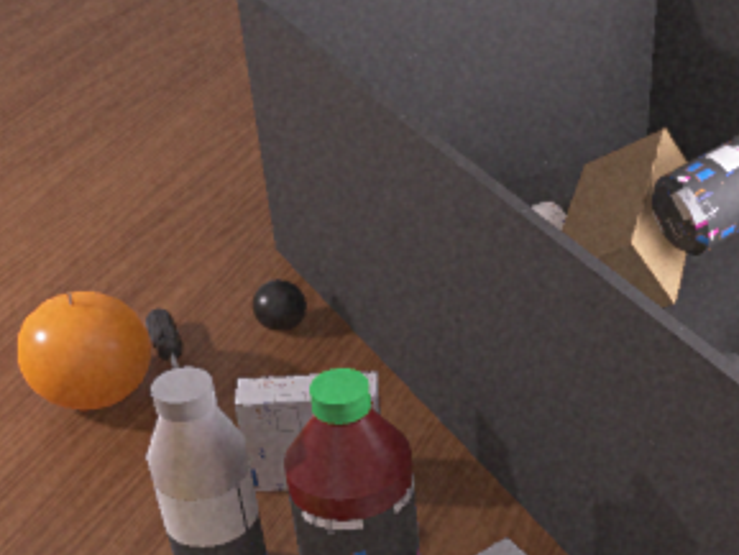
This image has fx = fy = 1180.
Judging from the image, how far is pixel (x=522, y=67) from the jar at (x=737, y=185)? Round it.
12 inches

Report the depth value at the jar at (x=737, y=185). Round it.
32 inches

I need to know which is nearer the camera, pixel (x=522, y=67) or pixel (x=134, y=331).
Pixel (x=134, y=331)

